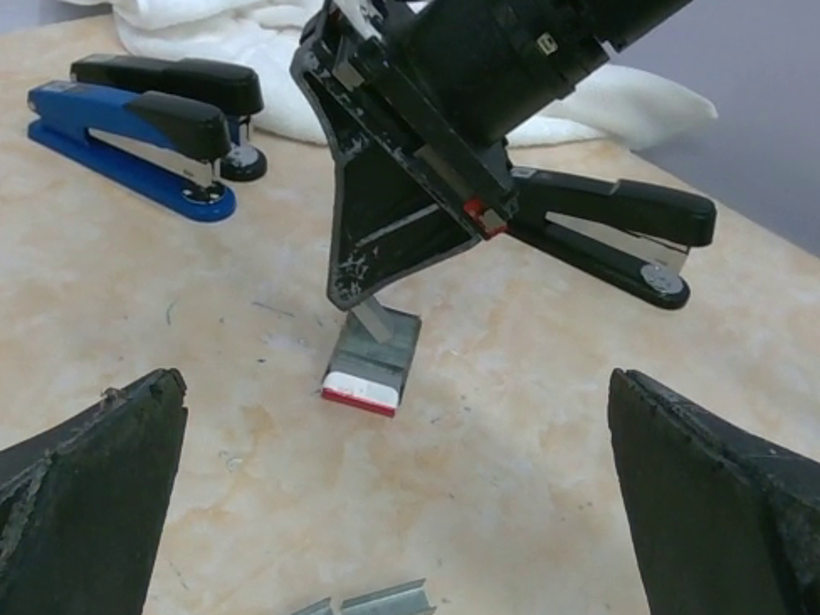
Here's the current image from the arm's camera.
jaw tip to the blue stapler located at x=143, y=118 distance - 34.1 cm
